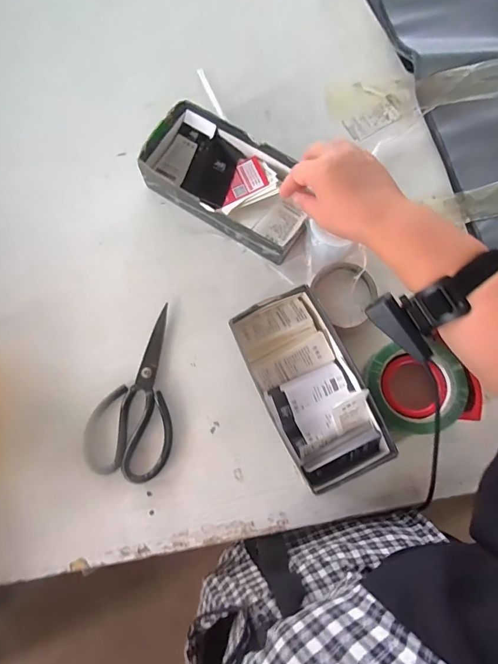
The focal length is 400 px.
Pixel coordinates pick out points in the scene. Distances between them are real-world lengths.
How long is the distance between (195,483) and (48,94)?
62.1 centimetres

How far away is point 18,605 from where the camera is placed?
125.3cm

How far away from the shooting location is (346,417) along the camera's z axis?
44.0 cm

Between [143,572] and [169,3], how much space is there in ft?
5.718

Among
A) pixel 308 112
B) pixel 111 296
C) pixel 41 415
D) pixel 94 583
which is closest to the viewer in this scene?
pixel 41 415

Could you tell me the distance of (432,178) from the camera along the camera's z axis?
558 mm

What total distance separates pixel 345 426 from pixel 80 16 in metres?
0.734

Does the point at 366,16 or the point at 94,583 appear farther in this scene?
the point at 94,583

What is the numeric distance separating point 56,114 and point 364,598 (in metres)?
0.716

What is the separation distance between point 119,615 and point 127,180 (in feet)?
5.148

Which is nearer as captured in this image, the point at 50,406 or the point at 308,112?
the point at 50,406

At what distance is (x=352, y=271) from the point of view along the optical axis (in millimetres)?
519

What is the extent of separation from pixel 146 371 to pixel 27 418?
0.154 metres

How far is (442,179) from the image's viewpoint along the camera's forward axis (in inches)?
21.91

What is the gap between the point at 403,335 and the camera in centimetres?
38.6

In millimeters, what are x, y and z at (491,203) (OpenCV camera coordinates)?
(314, -167, 535)

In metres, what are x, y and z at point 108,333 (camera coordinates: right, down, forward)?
(-0.181, 0.002, 0.503)

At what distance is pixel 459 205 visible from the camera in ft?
1.791

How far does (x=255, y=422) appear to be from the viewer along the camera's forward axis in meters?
0.490

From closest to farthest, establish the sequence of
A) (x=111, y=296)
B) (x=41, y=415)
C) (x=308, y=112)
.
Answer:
(x=41, y=415) < (x=111, y=296) < (x=308, y=112)

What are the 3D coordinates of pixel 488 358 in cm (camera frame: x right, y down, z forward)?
(19.3, 2.1, 33.2)

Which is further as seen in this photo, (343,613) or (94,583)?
(94,583)

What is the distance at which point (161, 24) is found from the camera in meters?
0.607
